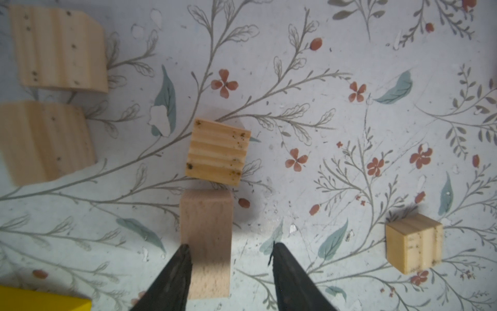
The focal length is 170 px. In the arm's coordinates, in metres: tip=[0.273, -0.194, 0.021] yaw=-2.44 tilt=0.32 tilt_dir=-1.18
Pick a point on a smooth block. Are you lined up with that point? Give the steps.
Smooth block: at (206, 215)
Spot straight below the gripper: (231, 247)
Offset right in the image ≈ -0.014 m
Offset up in the image ≈ 0.019 m
Image right, in the arm's axes = (cos(yaw), sin(yaw)) = (cos(-2.44), sin(-2.44)) = (-0.764, -0.645)
Image up, in the arm's axes = (-sin(yaw), cos(yaw)) = (0.645, -0.764)
Move = offset right * image right + offset up * image up = -0.014 * (-0.764, -0.645) + 0.019 * (0.645, -0.764) = (0.023, -0.005) m
New position = tip + move = (0.273, -0.194) + (0.023, -0.005) = (0.296, -0.199) m
Distance to move = sqrt(0.023^2 + (-0.005)^2) = 0.024 m
Lined up (within 0.02 m)? 0.024 >= 0.02, so no
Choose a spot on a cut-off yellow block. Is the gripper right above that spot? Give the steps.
Cut-off yellow block: at (40, 300)
Spot straight below the gripper: (231, 247)
Offset right in the image ≈ -0.110 m
Offset up in the image ≈ -0.030 m
Image right, in the arm's axes = (cos(yaw), sin(yaw)) = (cos(-2.44), sin(-2.44)) = (-0.764, -0.645)
Image up, in the arm's axes = (-sin(yaw), cos(yaw)) = (0.645, -0.764)
Move = offset right * image right + offset up * image up = -0.110 * (-0.764, -0.645) + (-0.030) * (0.645, -0.764) = (0.065, 0.094) m
New position = tip + move = (0.273, -0.194) + (0.065, 0.094) = (0.338, -0.100) m
Distance to move = sqrt(0.065^2 + 0.094^2) = 0.114 m
Lined up (within 0.02 m)? 0.114 >= 0.02, so no
